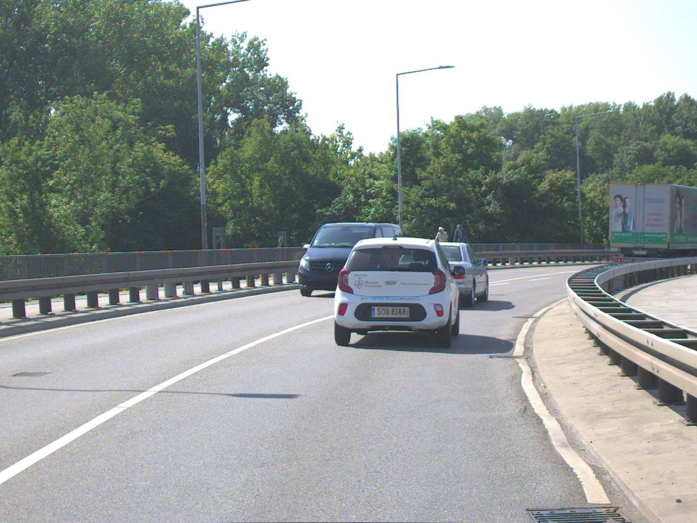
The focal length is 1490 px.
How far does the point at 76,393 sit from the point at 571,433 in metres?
4.97

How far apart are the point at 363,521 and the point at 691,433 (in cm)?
354

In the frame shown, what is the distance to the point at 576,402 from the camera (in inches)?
516

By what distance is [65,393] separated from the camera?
45.7ft

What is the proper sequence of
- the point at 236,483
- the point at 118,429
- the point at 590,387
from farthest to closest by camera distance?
the point at 590,387
the point at 118,429
the point at 236,483

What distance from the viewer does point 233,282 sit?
3788 cm

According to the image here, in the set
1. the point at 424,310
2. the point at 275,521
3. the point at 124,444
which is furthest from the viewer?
the point at 424,310

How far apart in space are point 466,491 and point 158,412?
4.30m

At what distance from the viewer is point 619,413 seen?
12.1m

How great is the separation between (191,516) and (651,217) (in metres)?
54.3

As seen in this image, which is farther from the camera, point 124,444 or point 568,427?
point 568,427

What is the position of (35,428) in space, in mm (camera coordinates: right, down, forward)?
(-2419, 1280, 11497)

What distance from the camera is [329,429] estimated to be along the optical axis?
11645 mm

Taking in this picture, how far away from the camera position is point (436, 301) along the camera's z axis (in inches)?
771

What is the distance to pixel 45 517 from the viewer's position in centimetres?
792

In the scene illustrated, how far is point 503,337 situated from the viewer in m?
22.2

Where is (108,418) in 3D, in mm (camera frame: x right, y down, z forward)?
(-1939, 1260, 12028)

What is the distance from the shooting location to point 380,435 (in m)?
11.3

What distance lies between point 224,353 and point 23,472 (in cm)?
930

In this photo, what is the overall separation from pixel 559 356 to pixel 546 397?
4070 mm

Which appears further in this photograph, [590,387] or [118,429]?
[590,387]

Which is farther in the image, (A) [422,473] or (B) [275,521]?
(A) [422,473]

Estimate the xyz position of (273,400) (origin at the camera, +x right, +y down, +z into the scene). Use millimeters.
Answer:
(-684, 1252, 13558)
